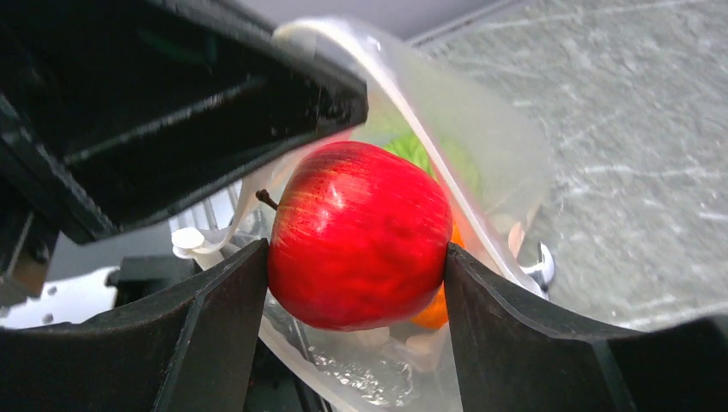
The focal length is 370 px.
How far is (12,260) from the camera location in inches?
2.97

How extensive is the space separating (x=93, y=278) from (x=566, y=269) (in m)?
0.35

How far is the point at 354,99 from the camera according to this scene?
115mm

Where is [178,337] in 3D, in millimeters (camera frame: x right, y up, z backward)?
(-40, -28, -78)

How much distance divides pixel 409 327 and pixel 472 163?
6.76 inches

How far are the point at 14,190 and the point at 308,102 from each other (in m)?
0.07

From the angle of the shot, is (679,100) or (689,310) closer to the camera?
(689,310)

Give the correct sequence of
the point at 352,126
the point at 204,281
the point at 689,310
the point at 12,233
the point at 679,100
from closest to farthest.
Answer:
the point at 12,233
the point at 204,281
the point at 352,126
the point at 689,310
the point at 679,100

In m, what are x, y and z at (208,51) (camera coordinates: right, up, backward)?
(-0.039, 0.037, -0.090)

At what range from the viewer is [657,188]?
1.134 ft

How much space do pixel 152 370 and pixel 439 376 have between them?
0.28 m

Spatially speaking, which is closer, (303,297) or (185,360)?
(185,360)

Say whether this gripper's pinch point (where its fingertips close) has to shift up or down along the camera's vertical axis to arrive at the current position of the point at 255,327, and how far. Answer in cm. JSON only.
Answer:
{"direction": "down", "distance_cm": 2.4}

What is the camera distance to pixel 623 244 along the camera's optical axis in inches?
12.89

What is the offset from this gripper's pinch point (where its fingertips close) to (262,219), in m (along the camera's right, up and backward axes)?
(-0.105, 0.003, -0.231)

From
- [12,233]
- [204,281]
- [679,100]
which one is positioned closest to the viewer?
[12,233]

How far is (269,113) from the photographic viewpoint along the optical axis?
10.6 cm

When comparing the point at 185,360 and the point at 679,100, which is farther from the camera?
the point at 679,100

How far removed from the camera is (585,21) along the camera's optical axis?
447 millimetres

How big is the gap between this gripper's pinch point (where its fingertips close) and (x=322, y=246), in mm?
30

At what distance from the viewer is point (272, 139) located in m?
0.11

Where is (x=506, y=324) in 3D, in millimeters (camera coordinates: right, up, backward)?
(29, -26, -80)

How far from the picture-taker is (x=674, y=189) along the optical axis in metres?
0.34

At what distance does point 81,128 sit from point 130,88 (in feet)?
0.05

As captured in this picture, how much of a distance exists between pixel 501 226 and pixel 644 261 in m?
0.12

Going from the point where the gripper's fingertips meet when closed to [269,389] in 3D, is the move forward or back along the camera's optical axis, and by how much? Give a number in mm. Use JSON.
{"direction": "forward", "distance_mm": 158}

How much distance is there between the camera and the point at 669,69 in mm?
401
